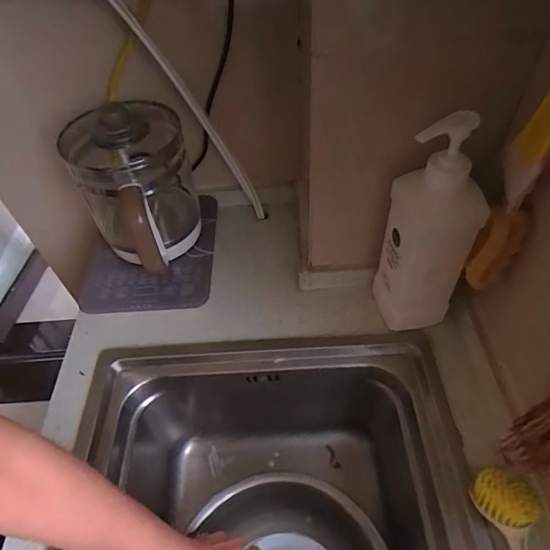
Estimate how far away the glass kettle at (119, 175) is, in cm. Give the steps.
Edges: (103, 103), (182, 254)
True size ≈ 23.3 cm
Size in the image = √((182 − 103)² + (254 − 103)²) = 170 px
Focal length ≈ 410 px
Distance = focal length × true size ÷ size in the image = 410 × 23.3 ÷ 170 = 56.2 cm
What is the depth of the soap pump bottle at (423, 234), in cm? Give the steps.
Edges: (457, 110), (415, 329)
True size ≈ 24.9 cm
Size in the image = √((457 − 415)² + (329 − 110)²) = 223 px
Distance = focal length × true size ÷ size in the image = 410 × 24.9 ÷ 223 = 45.8 cm
